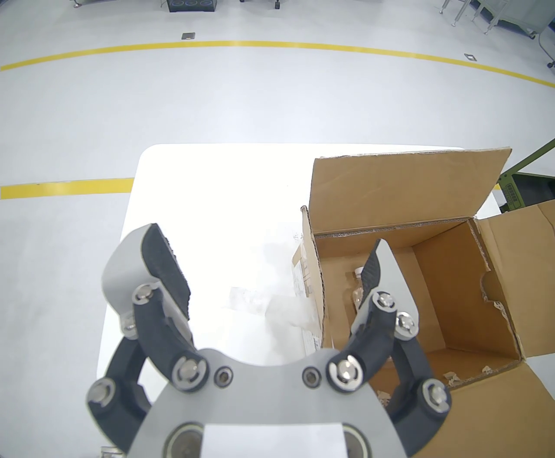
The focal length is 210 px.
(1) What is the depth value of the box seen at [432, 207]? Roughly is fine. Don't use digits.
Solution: Three hundred sixteen millimetres.
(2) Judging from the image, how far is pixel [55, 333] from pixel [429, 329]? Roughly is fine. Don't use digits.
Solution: One thousand four hundred seventy-eight millimetres.
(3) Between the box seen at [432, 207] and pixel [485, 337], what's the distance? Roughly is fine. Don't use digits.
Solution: Two hundred forty-seven millimetres.
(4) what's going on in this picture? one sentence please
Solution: a two-fingered gripper is held over a white table with an open cardboard box on its right side, in a room with a pale floor marked with yellow lines.
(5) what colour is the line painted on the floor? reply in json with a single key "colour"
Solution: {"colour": "yellow"}
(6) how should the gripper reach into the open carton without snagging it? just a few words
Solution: go in from above, clear of the flaps
